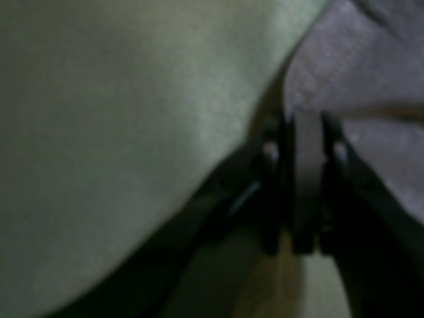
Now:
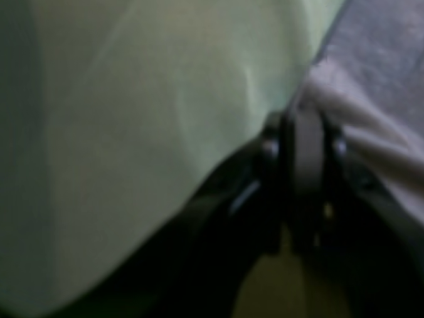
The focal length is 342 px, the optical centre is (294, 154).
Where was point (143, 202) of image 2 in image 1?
[60, 115]
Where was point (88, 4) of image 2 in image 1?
out of view
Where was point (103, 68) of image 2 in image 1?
out of view
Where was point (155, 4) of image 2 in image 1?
out of view
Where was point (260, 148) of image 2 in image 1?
on the gripper
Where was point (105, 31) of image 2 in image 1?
out of view
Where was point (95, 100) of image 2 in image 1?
out of view
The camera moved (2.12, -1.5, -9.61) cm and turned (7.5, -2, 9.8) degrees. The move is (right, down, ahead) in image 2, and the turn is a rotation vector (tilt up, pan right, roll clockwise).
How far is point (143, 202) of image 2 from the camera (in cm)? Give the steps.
Same point in image 1: (60, 115)
Lens distortion: small
Corrected for the turn = (60, 115) rotated by (-7.5, 2, -9.8) degrees = (77, 199)
Parallax in x = 77 - 143 = -66 px
Pixels from centre = 77 - 294 = -217 px
Depth = (focal length · move right - pixels from centre · move ahead) / parallax = (342 · 2.12 - (-217) · (-9.61)) / (-66) = (725.04 - 2085.37) / (-66) = -1360.33 / (-66) = 20.6 cm
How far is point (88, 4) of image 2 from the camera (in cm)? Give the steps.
Same point in image 1: out of view, so can't triangulate
Depth ≈ 23.2 cm
